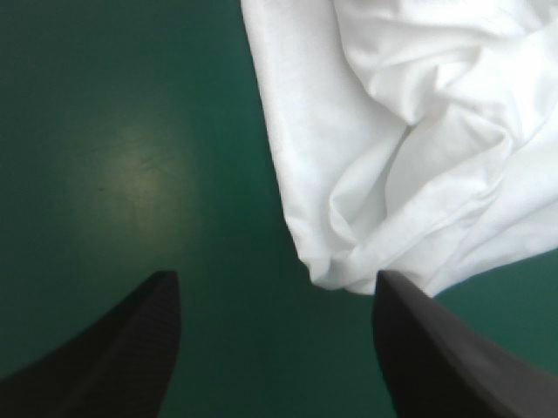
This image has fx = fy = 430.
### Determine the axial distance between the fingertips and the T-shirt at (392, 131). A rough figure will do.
That'd be 8 cm.

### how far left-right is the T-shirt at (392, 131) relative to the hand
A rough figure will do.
I'd say 5 cm right.

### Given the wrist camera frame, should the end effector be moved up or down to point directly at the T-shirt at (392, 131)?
In the picture, up.

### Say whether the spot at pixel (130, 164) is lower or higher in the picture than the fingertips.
The spot at pixel (130, 164) is higher in the picture.

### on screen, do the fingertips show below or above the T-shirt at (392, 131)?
The fingertips appear below the T-shirt at (392, 131) in the shot.

